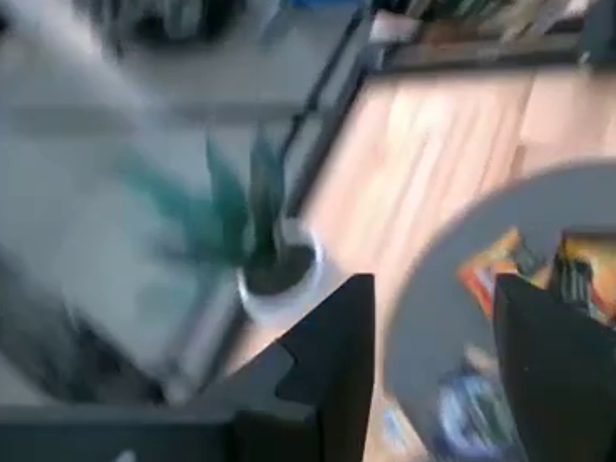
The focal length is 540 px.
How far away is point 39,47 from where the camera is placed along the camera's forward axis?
4.397m

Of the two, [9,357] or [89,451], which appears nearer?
[89,451]

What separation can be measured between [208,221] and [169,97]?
2.664 m

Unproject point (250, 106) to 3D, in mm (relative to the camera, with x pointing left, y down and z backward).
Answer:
(258, -577, -2546)

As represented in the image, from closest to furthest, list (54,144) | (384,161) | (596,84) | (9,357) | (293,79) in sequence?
(596,84) → (384,161) → (9,357) → (293,79) → (54,144)

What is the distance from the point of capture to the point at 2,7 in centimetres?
406.3

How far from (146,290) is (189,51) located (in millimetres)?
1610

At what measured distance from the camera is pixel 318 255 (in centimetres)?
52.7

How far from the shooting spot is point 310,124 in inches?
87.66

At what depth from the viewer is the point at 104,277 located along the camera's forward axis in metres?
2.350

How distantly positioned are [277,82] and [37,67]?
2.483 m

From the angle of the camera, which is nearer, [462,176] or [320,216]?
[462,176]

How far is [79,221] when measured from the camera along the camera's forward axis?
2.691m

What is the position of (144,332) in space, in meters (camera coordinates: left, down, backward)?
(0.566, 0.356, -2.035)

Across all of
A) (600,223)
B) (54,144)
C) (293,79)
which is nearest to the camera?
(600,223)

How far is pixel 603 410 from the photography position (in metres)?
0.060

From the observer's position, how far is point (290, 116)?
2329 mm

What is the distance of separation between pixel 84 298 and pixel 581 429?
96.41 inches

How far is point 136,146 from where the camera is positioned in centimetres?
284.0

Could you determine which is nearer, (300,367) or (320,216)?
(300,367)

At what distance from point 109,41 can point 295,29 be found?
4.362 ft

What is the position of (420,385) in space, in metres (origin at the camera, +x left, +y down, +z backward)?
(-0.100, 0.137, -0.475)

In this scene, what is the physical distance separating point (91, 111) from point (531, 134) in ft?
10.528
